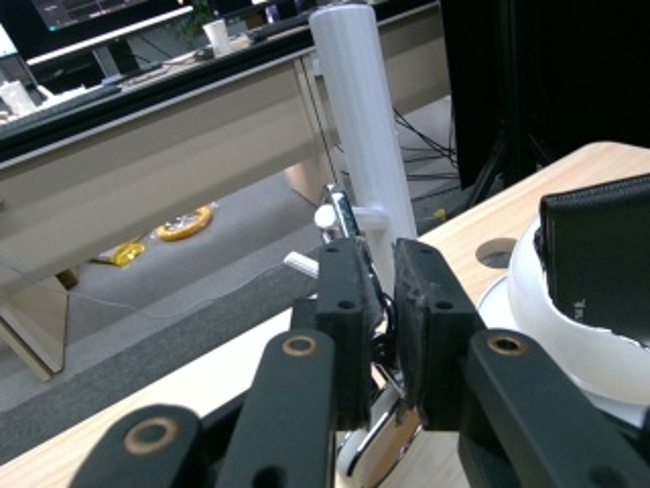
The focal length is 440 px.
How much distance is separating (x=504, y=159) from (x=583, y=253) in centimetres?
127.4

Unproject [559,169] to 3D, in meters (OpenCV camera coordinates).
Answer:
(0.275, -0.087, 0.505)

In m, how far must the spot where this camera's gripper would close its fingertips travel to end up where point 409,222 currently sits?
0.075

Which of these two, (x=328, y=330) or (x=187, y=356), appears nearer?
(x=328, y=330)

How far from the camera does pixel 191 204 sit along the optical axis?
1.492 metres

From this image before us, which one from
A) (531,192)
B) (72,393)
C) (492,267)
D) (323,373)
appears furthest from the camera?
(72,393)

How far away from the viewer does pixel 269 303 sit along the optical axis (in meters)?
1.515

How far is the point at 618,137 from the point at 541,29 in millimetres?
362

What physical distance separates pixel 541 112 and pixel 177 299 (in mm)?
1398

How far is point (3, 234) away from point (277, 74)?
0.949 m

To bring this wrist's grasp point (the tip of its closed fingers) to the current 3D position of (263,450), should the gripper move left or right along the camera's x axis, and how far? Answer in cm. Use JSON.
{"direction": "left", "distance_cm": 2.1}

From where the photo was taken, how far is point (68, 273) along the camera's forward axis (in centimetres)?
193.8

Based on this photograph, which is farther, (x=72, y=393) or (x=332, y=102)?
(x=72, y=393)

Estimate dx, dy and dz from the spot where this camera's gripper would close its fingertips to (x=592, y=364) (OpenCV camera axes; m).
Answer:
(0.126, 0.056, 0.110)

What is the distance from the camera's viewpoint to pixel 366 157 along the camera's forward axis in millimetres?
170

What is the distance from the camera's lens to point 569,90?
1.195 metres

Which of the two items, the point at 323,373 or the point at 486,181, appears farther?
the point at 486,181

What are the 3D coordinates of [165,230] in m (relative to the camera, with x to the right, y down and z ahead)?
(-0.746, -0.062, 2.097)

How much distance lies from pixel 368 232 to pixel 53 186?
139.9 cm

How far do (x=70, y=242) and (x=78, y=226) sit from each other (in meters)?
0.060

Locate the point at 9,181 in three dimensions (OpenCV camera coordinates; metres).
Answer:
(-0.883, -0.173, 1.258)

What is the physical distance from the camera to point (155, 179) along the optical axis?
1.415 m

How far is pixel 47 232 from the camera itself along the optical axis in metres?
1.351

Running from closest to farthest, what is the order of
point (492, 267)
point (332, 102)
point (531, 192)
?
point (332, 102)
point (492, 267)
point (531, 192)

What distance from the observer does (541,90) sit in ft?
4.188

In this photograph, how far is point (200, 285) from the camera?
171.6 centimetres

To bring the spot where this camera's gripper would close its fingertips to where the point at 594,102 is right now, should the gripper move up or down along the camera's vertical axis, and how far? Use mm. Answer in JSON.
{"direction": "up", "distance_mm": 385}
